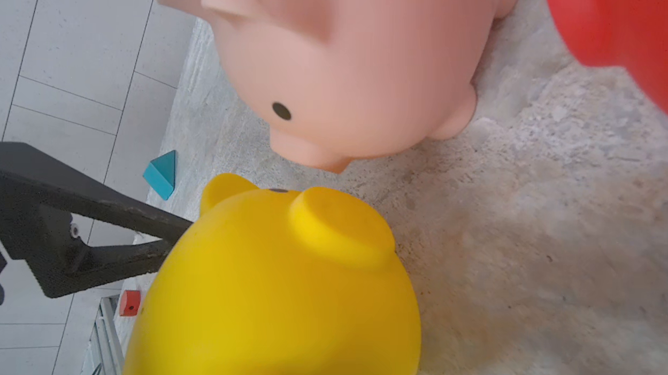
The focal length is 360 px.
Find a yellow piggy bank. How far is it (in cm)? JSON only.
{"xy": [282, 307], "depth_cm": 10.0}
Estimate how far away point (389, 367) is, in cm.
11.1
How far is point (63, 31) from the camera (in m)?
0.524
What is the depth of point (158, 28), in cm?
59.0
